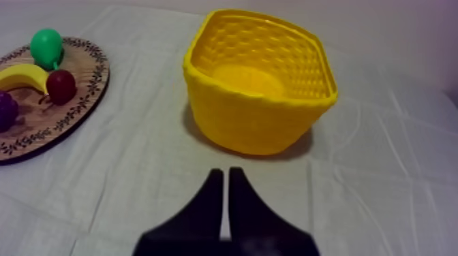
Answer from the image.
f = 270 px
[request] What would you say the width of the basket is?
[reply] 16.2 centimetres
[request] Identify the one closer to the camera: the basket or the banana.
[reply] The basket
